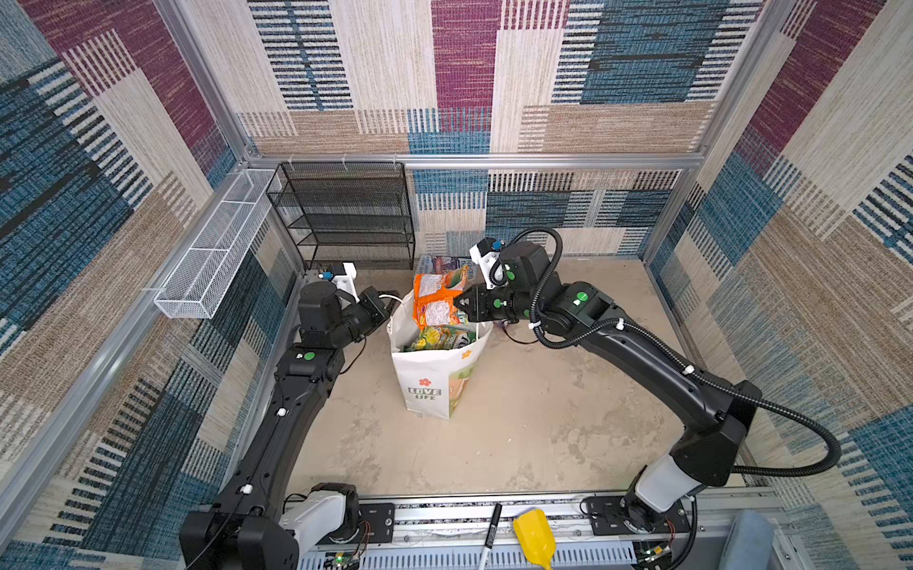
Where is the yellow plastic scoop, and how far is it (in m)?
(535, 532), 0.733 m
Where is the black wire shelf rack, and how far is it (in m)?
(324, 201), 1.072 m
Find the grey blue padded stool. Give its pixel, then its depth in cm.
(750, 544), 69.5 cm
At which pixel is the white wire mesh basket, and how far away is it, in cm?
(235, 216), 86.1 cm
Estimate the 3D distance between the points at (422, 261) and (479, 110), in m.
0.494
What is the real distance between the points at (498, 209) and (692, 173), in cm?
55.1
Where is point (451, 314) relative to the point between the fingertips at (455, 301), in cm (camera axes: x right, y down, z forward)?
-0.8, 2.4, 0.1
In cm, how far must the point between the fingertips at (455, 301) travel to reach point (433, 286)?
6.6
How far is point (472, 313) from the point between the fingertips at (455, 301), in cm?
10.4
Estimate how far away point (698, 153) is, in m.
0.965
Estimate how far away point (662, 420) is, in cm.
89.4
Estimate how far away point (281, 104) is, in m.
0.862
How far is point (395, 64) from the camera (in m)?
0.798
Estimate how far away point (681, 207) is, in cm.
109.9
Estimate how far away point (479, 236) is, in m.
1.208
